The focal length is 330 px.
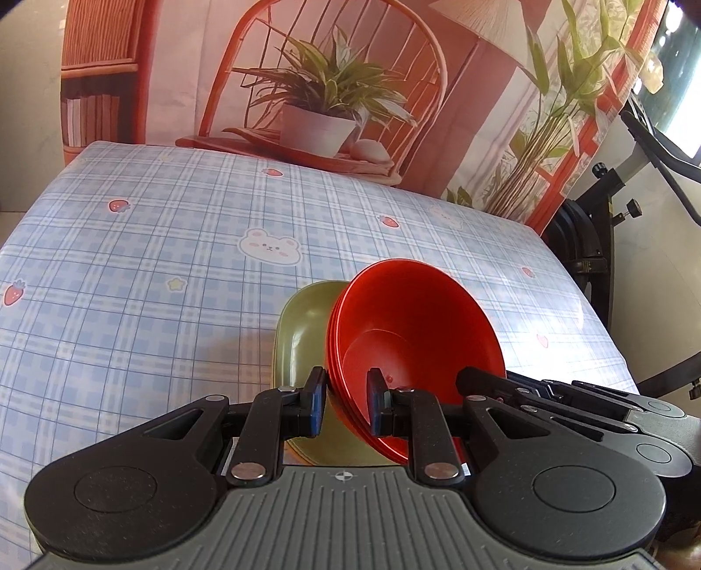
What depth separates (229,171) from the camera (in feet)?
1.372

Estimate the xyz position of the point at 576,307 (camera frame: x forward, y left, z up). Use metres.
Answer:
(0.502, -0.435, -0.022)

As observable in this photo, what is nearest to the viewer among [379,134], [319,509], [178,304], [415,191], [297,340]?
[319,509]

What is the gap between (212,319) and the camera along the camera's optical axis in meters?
0.258

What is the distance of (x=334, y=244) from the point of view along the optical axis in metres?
0.380

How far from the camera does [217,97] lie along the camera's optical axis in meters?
0.467

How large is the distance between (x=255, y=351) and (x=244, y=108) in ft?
1.501

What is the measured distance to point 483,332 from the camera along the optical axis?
0.190 metres

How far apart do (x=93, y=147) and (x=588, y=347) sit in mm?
870

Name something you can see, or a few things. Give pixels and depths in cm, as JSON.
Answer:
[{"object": "blue checked cloth", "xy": [175, 246], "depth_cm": 29.5}, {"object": "exercise bike", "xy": [603, 219], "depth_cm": 72.5}, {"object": "green dish", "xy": [299, 333], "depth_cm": 23.1}]

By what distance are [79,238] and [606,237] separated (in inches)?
45.06

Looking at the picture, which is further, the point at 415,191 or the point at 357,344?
the point at 415,191

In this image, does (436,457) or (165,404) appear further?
(165,404)

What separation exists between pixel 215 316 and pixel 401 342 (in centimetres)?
15.6

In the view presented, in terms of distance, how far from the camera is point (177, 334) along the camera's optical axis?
236mm

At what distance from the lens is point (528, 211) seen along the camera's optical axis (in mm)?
774

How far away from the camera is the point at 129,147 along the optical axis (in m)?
0.396

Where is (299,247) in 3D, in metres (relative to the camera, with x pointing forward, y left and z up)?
(0.354, 0.048, 0.052)
